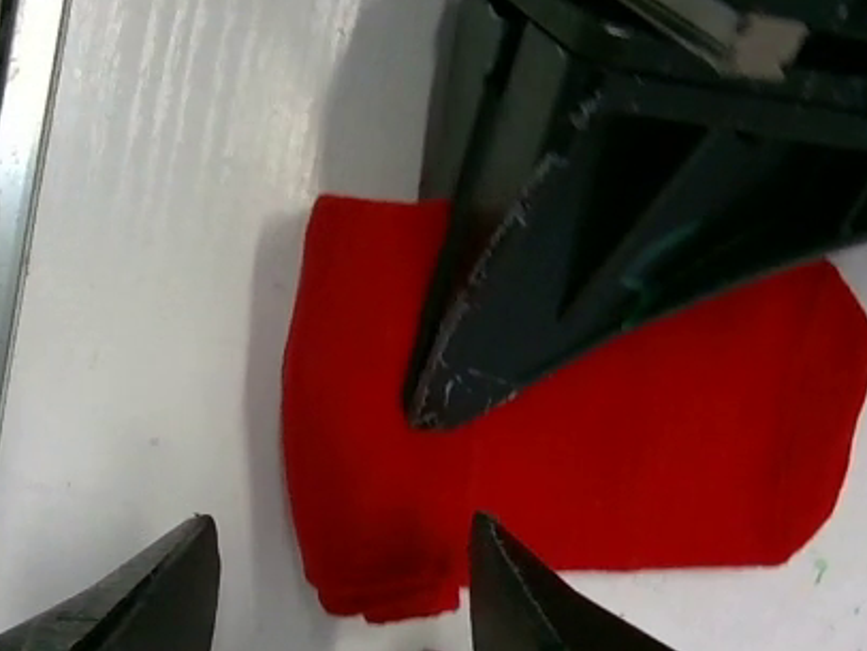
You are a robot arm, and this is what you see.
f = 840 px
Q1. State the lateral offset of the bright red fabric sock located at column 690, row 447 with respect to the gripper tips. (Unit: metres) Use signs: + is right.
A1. +0.084

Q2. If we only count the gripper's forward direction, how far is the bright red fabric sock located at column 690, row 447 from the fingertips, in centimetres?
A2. 4.9

